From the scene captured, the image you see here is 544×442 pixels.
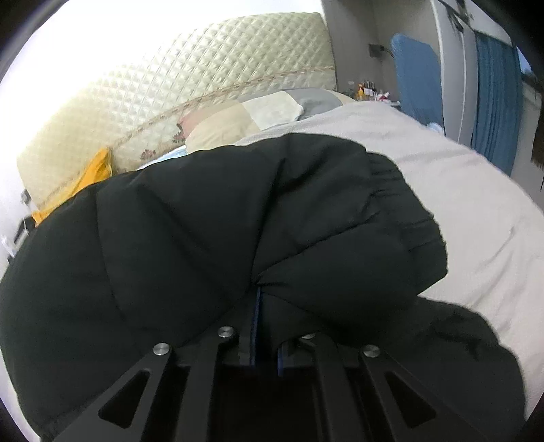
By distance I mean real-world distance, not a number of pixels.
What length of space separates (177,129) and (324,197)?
87.1cm

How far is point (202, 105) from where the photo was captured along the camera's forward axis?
0.710 metres

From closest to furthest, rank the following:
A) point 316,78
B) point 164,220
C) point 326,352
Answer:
point 326,352 → point 164,220 → point 316,78

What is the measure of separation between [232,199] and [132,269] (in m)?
0.077

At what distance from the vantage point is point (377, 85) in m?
0.885

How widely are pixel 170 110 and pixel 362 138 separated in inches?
29.27

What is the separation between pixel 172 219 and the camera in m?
0.113

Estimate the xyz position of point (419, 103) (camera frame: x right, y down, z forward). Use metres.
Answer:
(0.587, -0.527, 0.536)

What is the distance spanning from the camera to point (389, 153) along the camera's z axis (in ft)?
1.179

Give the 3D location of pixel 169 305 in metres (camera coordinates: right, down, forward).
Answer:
(-0.059, 0.040, 0.107)

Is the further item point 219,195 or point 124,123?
point 124,123

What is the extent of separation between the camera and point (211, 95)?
696mm

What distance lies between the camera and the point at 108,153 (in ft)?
2.084

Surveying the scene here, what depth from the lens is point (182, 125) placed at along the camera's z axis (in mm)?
689

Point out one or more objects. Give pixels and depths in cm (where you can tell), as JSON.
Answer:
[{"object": "quilted headboard", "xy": [169, 78], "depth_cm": 58.9}, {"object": "bed", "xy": [476, 203]}]

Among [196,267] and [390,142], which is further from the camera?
[390,142]

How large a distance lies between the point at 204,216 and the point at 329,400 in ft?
0.345

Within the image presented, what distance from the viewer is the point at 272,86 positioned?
741 mm
